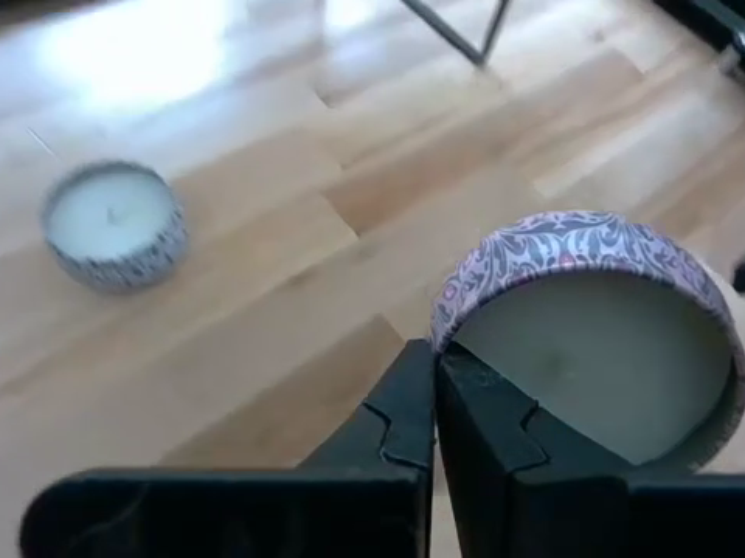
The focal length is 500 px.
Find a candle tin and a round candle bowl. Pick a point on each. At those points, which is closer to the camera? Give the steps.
Candle tin: pixel (120, 273), depth ~ 23.1 cm
Round candle bowl: pixel (578, 303), depth ~ 10.5 cm
Depths: 10.5 < 23.1
Answer: round candle bowl
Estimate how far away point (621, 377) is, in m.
0.110
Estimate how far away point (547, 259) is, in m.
0.095
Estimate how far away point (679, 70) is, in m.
0.411
